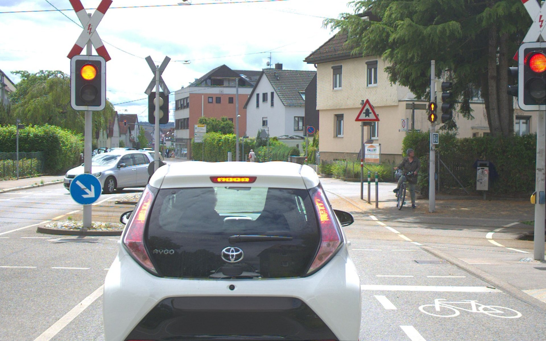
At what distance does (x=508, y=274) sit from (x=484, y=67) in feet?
52.5

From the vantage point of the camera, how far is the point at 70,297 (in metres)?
10.3

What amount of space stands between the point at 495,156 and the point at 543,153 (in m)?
1.37

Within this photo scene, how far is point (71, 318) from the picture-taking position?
351 inches

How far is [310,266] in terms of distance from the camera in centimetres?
586

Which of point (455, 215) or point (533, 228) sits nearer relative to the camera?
point (533, 228)

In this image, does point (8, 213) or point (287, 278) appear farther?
point (8, 213)

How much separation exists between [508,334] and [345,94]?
48916 mm

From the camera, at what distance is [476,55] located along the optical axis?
96.9 ft

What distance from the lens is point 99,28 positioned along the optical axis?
714 inches

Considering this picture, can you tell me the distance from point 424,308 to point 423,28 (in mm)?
16518

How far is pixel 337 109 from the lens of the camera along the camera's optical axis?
58144mm

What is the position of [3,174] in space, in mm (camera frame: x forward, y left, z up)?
(44033, 12094, -322)

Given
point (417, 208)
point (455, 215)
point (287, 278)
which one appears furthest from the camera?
point (417, 208)

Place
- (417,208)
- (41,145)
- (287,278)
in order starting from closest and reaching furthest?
(287,278), (417,208), (41,145)

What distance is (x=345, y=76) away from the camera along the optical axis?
188 feet

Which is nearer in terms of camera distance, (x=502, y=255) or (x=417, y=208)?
(x=502, y=255)

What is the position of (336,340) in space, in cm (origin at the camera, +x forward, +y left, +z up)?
(580, -39, -103)

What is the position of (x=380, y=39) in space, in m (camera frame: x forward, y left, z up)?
(27.18, -3.06, 3.53)

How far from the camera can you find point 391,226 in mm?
22572

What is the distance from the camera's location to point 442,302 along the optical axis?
34.5ft

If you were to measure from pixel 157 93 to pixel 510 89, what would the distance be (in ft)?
35.6

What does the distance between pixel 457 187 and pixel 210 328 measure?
2427 cm
